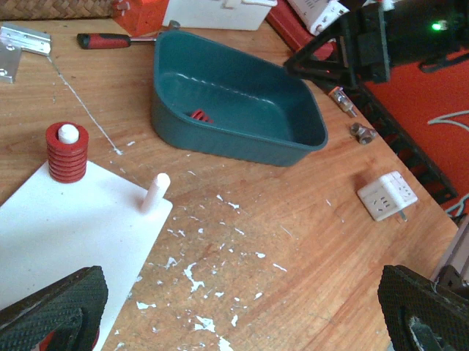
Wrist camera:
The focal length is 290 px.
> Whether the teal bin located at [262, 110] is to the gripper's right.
yep
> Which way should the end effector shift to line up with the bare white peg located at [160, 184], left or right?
Left, no doubt.
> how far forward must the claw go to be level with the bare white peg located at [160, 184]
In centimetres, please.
About 13.3cm, forward only.
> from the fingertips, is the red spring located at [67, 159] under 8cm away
nope
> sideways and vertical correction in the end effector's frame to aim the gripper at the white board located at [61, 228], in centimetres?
Aligning the claw with the white board located at [61, 228] in the end effector's frame takes 14.9cm to the left and 6.6cm down.
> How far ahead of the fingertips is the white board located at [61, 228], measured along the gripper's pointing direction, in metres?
0.119m ahead.
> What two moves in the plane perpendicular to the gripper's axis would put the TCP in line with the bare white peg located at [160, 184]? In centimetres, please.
To center the bare white peg located at [160, 184] on the tool axis, the gripper moves 6.6cm to the left and 3.2cm down.
